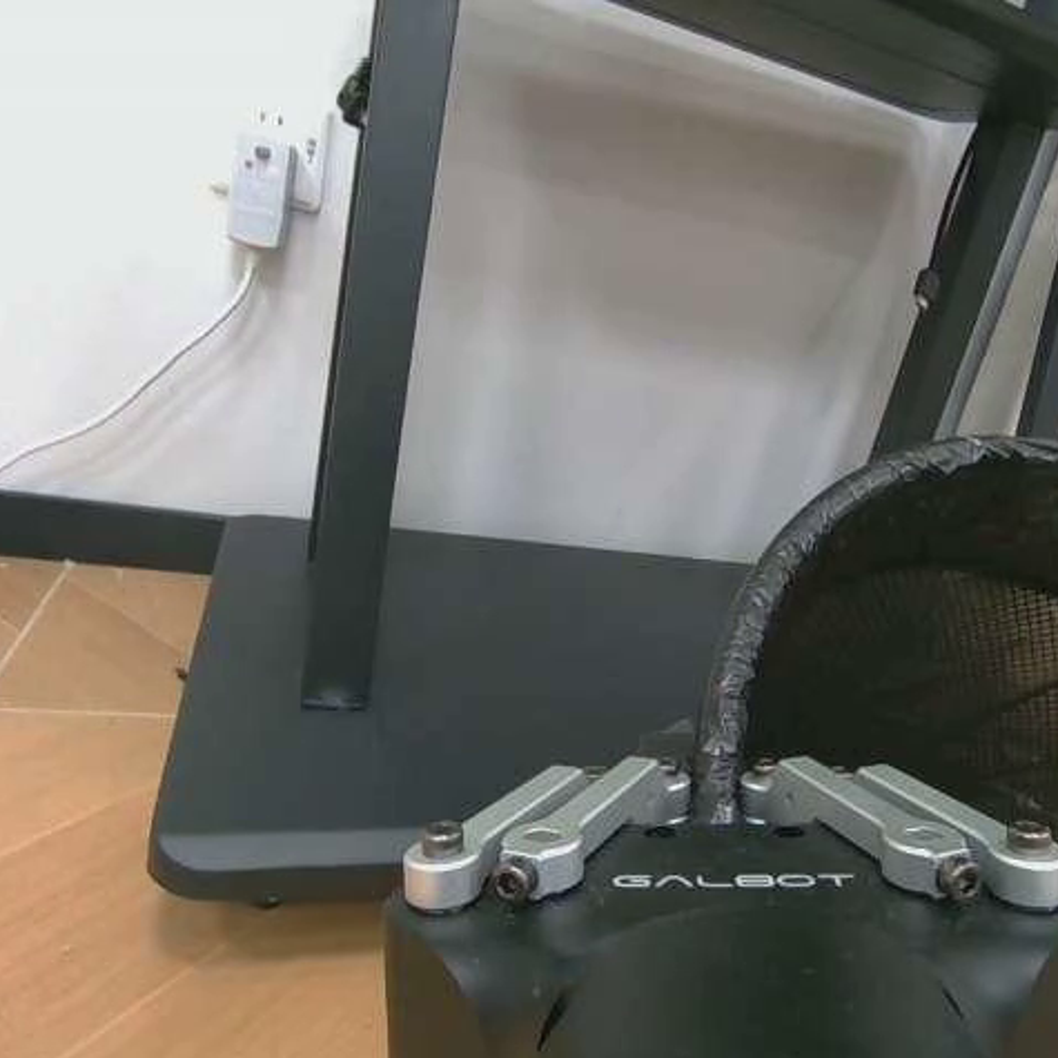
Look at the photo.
measured depth of the white plug at pixel (263, 165) = 68.7cm.
the white plug at pixel (263, 165) grasp width = 4.8cm.
physical length of the white plug at pixel (263, 165) = 8.4cm.
